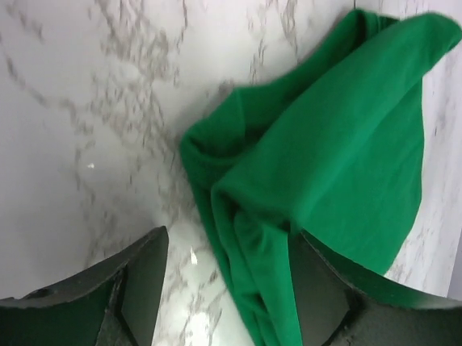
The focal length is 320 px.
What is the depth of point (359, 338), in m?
0.066
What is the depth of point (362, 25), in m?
0.217
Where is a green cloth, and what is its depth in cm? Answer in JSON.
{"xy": [314, 151], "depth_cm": 14.3}
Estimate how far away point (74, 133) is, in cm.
11.8
